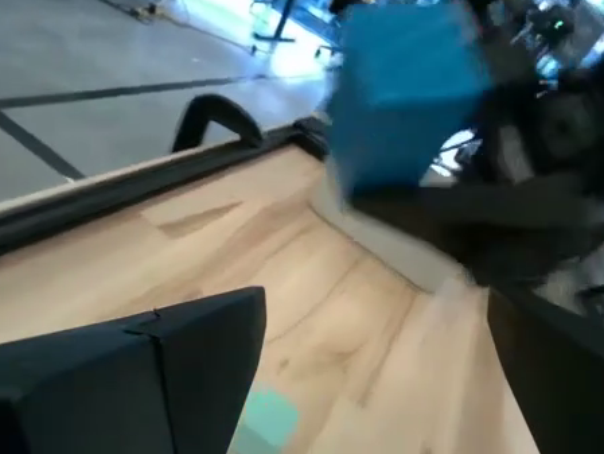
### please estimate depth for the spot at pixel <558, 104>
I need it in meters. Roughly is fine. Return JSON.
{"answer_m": 0.17}

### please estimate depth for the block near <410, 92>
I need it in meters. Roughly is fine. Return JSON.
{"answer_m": 0.10}

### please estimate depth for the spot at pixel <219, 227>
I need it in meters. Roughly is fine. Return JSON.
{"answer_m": 0.40}

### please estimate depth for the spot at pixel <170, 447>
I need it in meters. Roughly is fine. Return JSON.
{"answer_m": 0.06}

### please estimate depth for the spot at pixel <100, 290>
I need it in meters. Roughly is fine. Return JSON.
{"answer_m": 0.30}

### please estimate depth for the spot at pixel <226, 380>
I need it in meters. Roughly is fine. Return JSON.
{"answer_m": 0.08}

